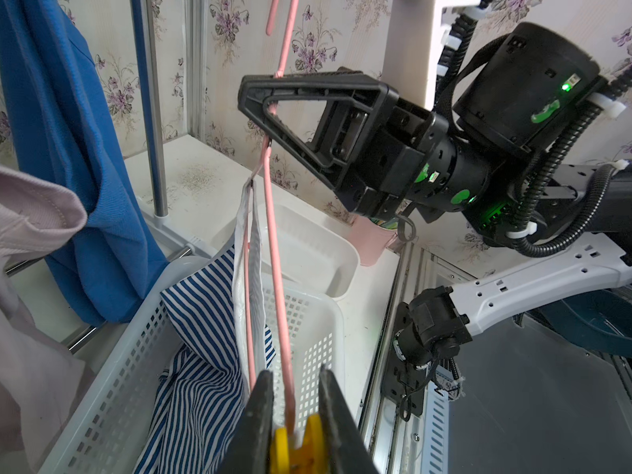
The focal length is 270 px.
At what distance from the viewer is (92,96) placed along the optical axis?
16.1 centimetres

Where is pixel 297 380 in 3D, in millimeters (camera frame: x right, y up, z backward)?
(-30, -205, -408)

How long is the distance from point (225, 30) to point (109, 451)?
2.650ft

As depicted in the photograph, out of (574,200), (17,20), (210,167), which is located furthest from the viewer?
(210,167)

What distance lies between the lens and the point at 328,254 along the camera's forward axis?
0.607 m

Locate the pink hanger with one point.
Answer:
(276,264)

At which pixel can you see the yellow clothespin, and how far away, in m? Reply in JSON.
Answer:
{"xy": [312, 436], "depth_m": 0.066}

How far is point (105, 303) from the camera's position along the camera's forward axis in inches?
12.06

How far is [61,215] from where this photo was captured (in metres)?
0.167

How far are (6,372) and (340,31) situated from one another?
27.65 inches

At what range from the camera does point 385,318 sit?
579 millimetres

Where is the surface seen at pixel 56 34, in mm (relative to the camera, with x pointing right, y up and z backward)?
(-132, 97, -124)

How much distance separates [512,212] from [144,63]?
16.48 inches

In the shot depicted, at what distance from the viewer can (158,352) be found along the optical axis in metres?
0.348

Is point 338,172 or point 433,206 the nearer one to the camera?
point 338,172

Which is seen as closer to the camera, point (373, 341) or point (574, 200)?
point (574, 200)

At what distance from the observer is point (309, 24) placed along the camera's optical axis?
0.592 metres

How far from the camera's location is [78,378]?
0.844 ft

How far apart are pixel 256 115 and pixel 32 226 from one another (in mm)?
142
